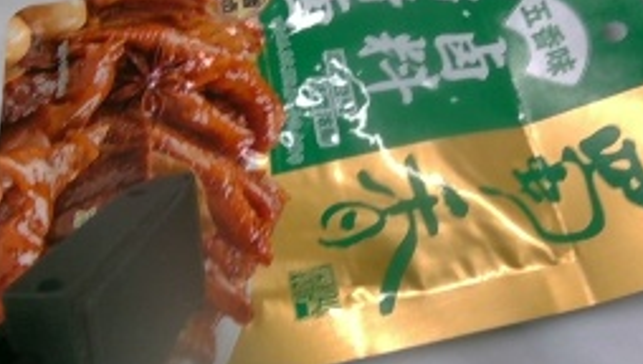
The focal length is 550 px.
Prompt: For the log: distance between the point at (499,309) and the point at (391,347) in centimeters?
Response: 3cm

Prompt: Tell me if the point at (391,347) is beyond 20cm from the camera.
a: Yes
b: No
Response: b

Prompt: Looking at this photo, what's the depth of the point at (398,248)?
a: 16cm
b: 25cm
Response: a

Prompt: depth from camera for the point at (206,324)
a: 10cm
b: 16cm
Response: b

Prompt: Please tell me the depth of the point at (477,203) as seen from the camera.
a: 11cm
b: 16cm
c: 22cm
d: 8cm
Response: b

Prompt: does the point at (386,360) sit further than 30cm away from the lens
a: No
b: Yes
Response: a

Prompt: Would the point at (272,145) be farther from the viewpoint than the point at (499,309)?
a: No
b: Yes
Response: b

